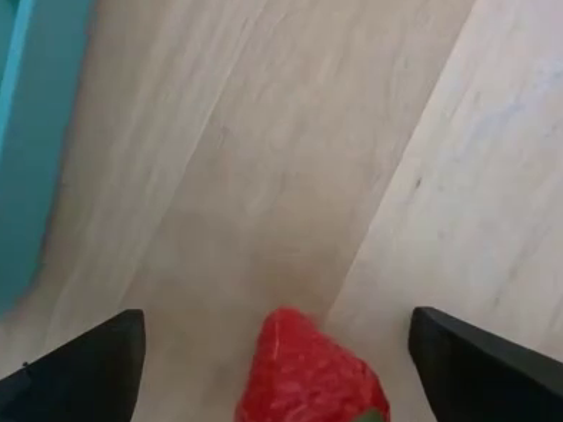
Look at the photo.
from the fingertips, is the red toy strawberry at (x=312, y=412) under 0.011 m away No
